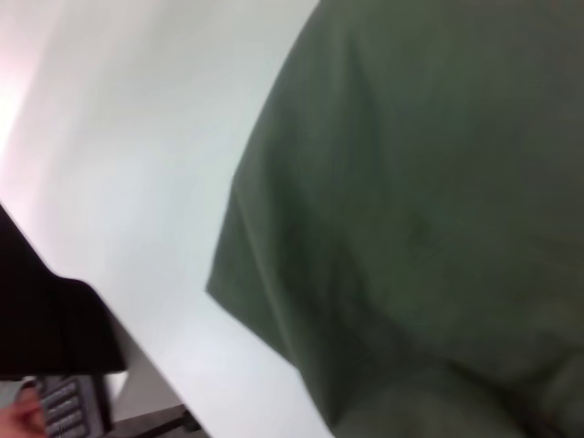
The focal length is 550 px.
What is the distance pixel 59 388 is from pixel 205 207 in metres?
0.441

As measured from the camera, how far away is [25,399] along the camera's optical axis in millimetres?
818

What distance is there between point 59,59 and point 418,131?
355 mm

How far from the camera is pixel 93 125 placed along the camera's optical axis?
1.498ft

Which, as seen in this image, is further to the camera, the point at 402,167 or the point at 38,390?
the point at 38,390

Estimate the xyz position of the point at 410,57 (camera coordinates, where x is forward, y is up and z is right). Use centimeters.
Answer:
(28.4, 8.3, 5.8)

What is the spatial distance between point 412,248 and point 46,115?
0.368 m

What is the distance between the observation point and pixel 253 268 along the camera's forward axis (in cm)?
33.3

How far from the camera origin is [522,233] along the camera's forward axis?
261 millimetres

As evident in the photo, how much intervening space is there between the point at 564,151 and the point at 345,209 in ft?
0.358

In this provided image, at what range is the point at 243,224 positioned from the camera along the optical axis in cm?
32.9

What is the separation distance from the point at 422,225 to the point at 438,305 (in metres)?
0.041

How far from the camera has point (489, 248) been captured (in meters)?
0.267

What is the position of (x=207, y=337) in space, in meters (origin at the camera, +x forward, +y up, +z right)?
(0.365, -0.076, -0.059)

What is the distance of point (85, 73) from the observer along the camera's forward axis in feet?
1.540

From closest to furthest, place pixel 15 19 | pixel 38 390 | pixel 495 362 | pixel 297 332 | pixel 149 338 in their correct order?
pixel 495 362
pixel 297 332
pixel 149 338
pixel 15 19
pixel 38 390

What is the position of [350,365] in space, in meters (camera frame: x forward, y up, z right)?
(0.297, -0.077, 0.029)

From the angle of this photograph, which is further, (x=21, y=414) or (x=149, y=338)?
(x=21, y=414)

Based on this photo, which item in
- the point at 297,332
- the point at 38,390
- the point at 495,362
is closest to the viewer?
the point at 495,362

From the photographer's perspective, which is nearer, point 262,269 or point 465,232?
point 465,232

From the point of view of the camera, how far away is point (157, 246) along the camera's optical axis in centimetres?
40.0

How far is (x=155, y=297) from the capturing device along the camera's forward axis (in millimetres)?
396

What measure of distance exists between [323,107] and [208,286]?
14.1cm
